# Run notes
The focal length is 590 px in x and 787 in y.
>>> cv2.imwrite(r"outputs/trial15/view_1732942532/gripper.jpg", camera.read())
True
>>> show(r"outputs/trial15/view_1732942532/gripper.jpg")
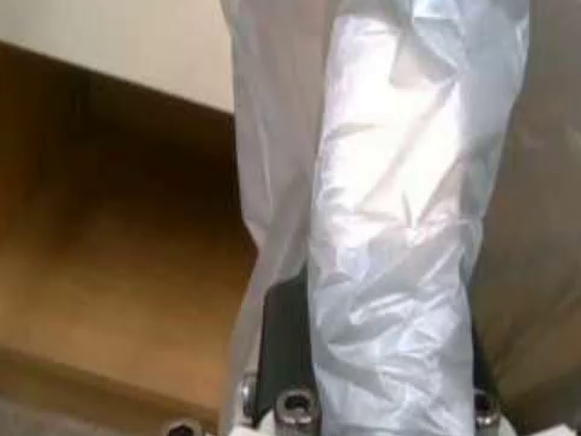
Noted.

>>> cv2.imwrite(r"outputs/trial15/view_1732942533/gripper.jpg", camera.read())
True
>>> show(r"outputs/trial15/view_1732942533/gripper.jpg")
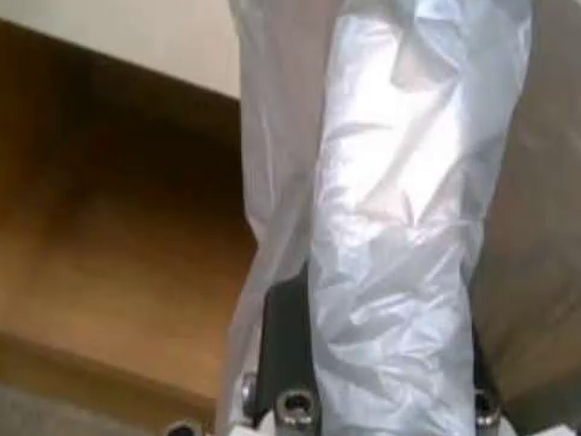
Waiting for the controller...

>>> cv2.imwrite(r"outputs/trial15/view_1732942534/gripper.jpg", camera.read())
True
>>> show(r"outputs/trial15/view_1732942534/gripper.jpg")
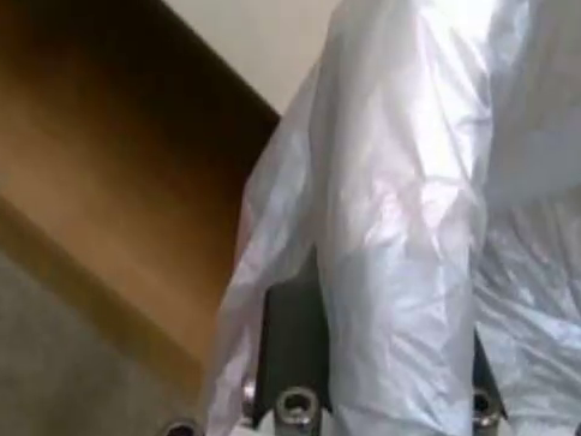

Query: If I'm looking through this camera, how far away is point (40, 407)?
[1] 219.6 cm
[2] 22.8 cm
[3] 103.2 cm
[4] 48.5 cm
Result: 4
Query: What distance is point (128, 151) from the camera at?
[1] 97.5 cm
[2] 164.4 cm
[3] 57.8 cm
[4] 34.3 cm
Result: 3
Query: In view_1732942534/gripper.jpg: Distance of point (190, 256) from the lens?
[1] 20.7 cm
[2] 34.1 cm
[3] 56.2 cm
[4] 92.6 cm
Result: 3
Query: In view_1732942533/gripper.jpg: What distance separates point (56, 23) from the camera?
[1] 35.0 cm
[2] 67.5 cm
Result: 1
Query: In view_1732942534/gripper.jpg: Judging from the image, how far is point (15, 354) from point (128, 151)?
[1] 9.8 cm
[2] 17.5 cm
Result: 2
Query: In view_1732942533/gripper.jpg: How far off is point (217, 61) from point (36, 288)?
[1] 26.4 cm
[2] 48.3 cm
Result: 1
